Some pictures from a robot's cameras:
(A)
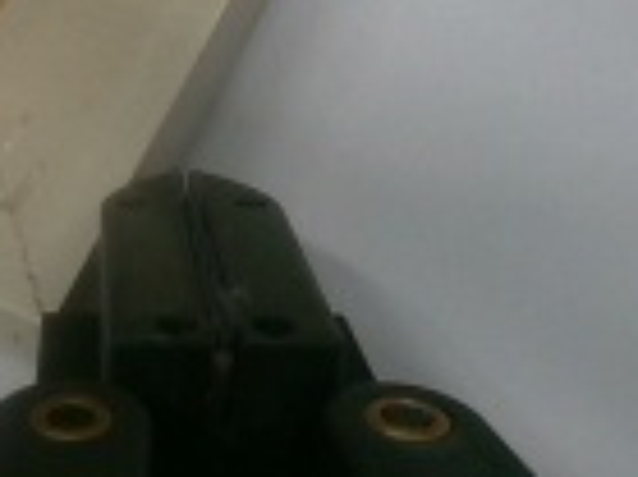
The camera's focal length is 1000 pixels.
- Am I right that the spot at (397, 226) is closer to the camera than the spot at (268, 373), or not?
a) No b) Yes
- a
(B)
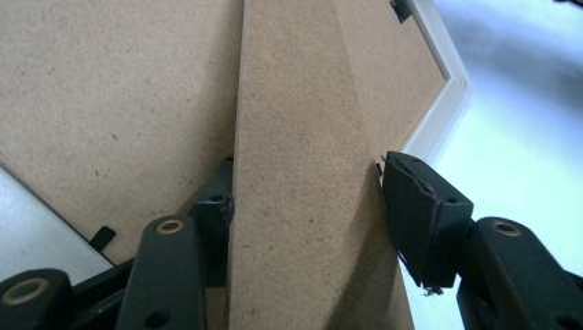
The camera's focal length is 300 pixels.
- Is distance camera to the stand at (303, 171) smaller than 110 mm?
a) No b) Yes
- b
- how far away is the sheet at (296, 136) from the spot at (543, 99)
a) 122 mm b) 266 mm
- b
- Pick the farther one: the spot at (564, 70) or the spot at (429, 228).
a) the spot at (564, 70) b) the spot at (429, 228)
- a
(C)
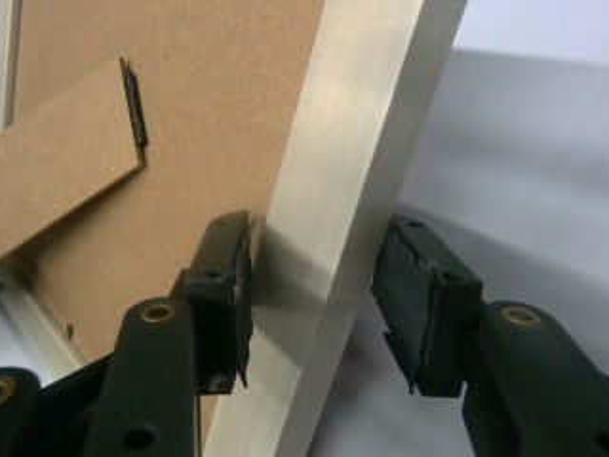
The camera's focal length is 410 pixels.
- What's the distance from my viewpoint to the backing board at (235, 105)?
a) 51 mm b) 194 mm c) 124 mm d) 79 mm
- c
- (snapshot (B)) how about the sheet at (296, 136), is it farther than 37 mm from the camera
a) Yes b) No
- a
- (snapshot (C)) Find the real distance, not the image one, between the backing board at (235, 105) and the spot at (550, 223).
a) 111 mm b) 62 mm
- a
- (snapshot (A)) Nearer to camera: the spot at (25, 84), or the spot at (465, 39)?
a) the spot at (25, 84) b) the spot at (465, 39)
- a
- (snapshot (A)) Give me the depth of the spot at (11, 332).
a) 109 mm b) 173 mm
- a
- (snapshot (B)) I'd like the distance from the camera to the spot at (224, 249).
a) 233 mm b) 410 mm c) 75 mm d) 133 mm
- c
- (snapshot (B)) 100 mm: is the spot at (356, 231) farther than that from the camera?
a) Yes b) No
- b
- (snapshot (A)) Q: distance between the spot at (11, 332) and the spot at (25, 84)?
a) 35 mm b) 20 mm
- a
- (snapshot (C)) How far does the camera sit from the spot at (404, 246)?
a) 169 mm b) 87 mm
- b
